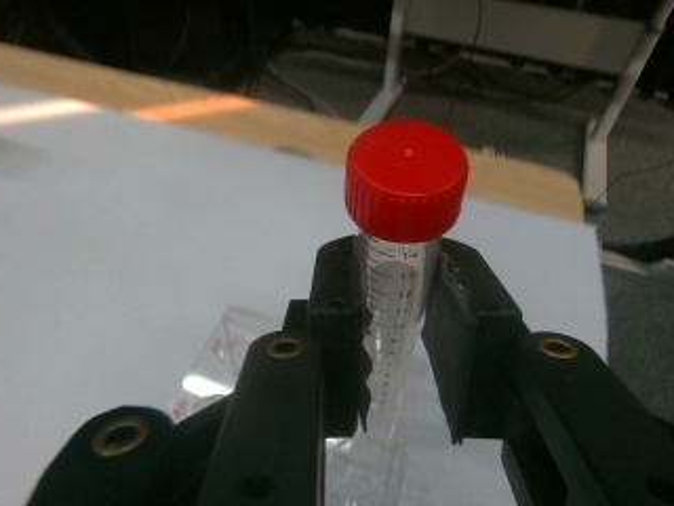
* **camera depth of the red cap at (405, 199):** 0.059 m
* **the spot at pixel (624, 140) distance from viewpoint:** 1.593 m
* **the spot at pixel (437, 418) depth from viewpoint:** 0.222 m
* **distance camera to the spot at pixel (169, 266):** 0.284 m
* **the spot at pixel (83, 287) camera depth:** 0.270 m
